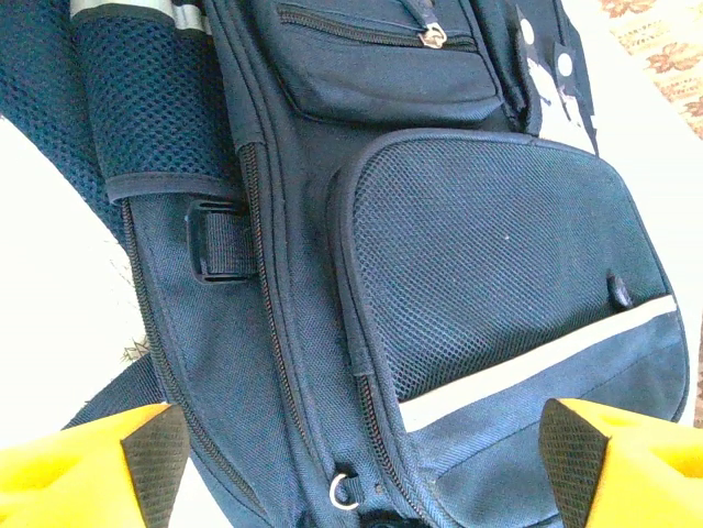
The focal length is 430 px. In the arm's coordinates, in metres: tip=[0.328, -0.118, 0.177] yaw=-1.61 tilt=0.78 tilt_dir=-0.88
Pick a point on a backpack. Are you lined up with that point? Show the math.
Backpack: pixel (359, 198)
Going straight down, the gripper lands at: (229, 364)
Offset right in the picture: about 0.031 m
Offset up in the picture: about 0.059 m
Picture right, in the arm's axes = (cos(yaw), sin(yaw)) = (cos(-1.61), sin(-1.61)) = (-0.039, -0.999)
Picture up, in the arm's axes = (-sin(yaw), cos(yaw)) = (0.999, -0.039)
Move = offset right * picture right + offset up * picture up = 0.031 * (-0.039, -0.999) + 0.059 * (0.999, -0.039) = (0.058, -0.033) m
New position = tip + move = (0.328, -0.118) + (0.058, -0.033) = (0.386, -0.151) m
Distance to move = sqrt(0.058^2 + (-0.033)^2) = 0.067 m
Lined up (within 0.02 m)? 0.067 >= 0.02, so no
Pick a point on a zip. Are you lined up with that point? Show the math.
Zip: pixel (157, 352)
Going straight down, the gripper lands at: (229, 364)
Offset right in the picture: about -0.023 m
Offset up in the picture: about 0.005 m
Picture right, in the arm's axes = (cos(yaw), sin(yaw)) = (cos(-1.61), sin(-1.61)) = (-0.039, -0.999)
Picture up, in the arm's axes = (-sin(yaw), cos(yaw)) = (0.999, -0.039)
Move = offset right * picture right + offset up * picture up = -0.023 * (-0.039, -0.999) + 0.005 * (0.999, -0.039) = (0.006, 0.023) m
New position = tip + move = (0.328, -0.118) + (0.006, 0.023) = (0.334, -0.095) m
Distance to move = sqrt(0.006^2 + 0.023^2) = 0.024 m
Lined up (within 0.02 m)? 0.024 >= 0.02, so no
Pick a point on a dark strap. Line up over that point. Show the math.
Dark strap: pixel (135, 387)
Going straight down, the gripper lands at: (229, 364)
Offset right in the picture: about -0.023 m
Offset up in the picture: about -0.017 m
Picture right, in the arm's axes = (cos(yaw), sin(yaw)) = (cos(-1.61), sin(-1.61)) = (-0.039, -0.999)
Picture up, in the arm's axes = (-sin(yaw), cos(yaw)) = (0.999, -0.039)
Move = offset right * picture right + offset up * picture up = -0.023 * (-0.039, -0.999) + (-0.017) * (0.999, -0.039) = (-0.016, 0.024) m
New position = tip + move = (0.328, -0.118) + (-0.016, 0.024) = (0.312, -0.094) m
Distance to move = sqrt((-0.016)^2 + 0.024^2) = 0.029 m
Lined up before the move (within 0.02 m)? 0.029 >= 0.02, so no
